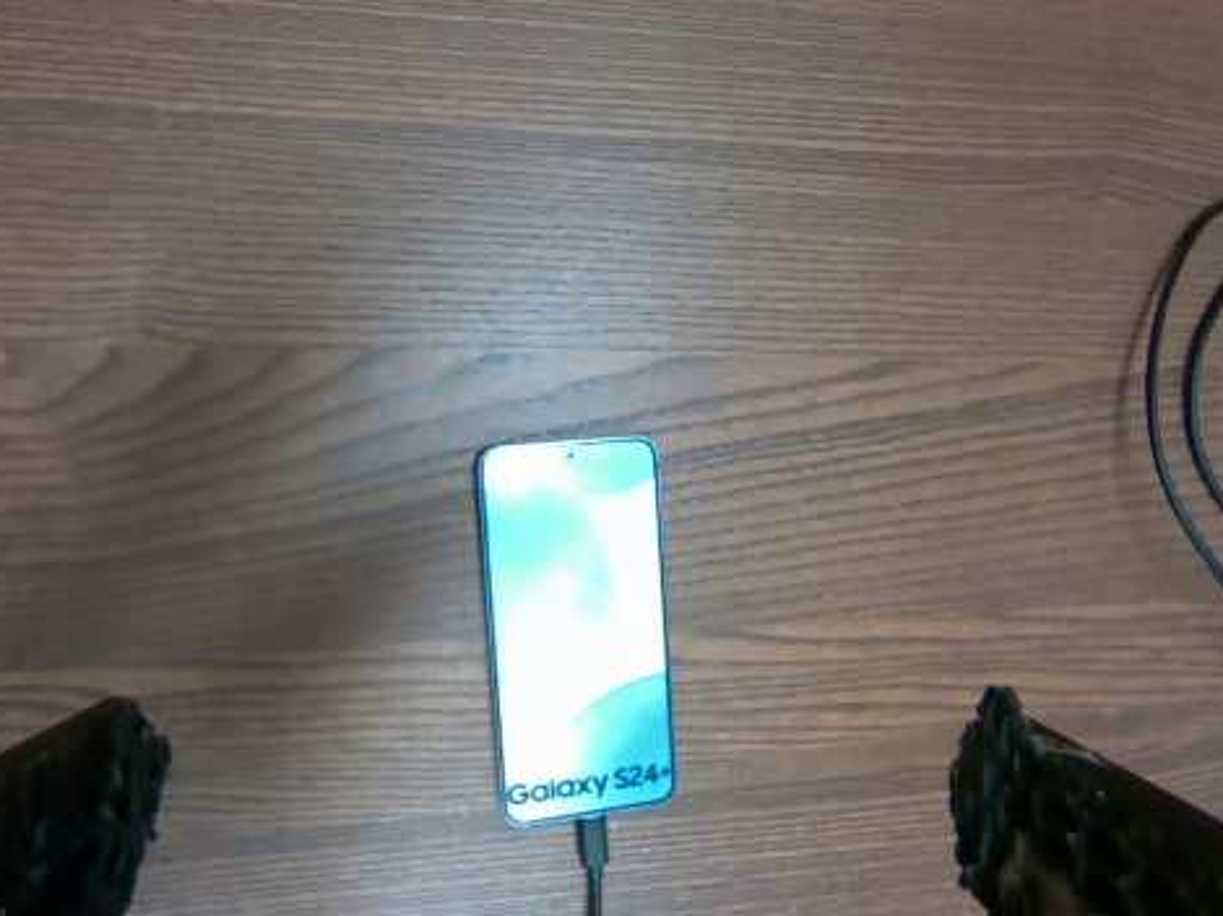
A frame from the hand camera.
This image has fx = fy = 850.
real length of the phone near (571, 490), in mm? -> 157 mm.
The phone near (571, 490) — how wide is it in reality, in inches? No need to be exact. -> 3 in.
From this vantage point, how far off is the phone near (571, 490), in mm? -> 348 mm.
